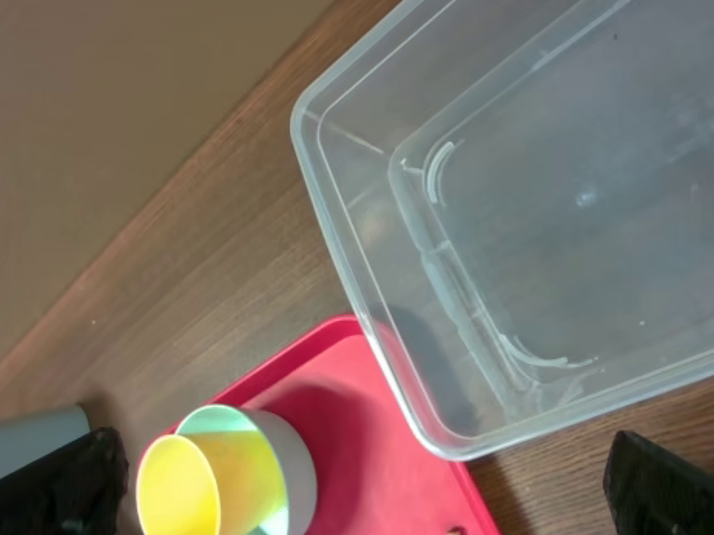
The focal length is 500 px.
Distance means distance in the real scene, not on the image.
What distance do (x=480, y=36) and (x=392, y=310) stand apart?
147mm

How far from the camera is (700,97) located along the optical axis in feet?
0.78

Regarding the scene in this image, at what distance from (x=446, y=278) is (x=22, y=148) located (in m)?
0.32

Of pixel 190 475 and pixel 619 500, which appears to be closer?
pixel 619 500

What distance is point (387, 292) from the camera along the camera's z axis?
0.23 metres

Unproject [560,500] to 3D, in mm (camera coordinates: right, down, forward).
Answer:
(109, 124, 263)

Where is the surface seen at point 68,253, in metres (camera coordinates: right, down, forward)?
(-0.287, -0.014, 0.500)

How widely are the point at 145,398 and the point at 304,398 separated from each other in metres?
0.19

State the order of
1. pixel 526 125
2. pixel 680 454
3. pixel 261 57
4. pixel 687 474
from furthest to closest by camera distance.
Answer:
pixel 261 57 > pixel 526 125 > pixel 680 454 > pixel 687 474

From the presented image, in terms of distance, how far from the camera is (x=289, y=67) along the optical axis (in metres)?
0.39

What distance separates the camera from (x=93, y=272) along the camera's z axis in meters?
0.52

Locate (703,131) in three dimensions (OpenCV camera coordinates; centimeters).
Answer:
(16.8, -6.6, 23.8)

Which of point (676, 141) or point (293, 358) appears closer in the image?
point (676, 141)

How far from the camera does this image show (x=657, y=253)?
0.24 m

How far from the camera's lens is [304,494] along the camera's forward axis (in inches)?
12.80

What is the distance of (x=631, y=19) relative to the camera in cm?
25.7

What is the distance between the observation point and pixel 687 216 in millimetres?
239

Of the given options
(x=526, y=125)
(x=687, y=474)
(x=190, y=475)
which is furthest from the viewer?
(x=190, y=475)

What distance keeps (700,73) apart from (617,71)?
0.04 m

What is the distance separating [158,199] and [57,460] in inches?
16.88

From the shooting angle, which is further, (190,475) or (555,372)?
(190,475)

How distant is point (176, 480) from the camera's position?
319mm

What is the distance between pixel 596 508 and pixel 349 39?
0.34 meters
